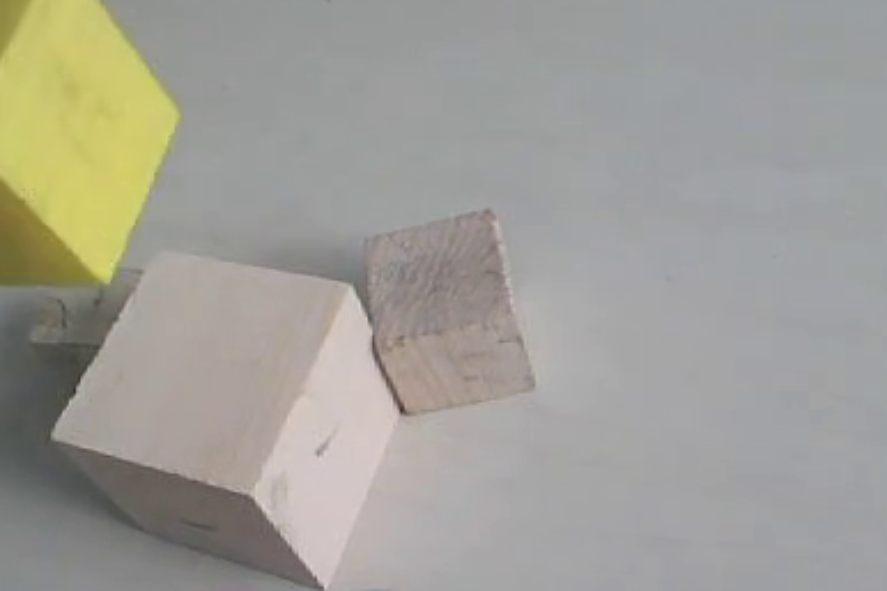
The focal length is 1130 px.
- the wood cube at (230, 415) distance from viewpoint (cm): 35.8
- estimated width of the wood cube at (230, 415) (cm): 11.0
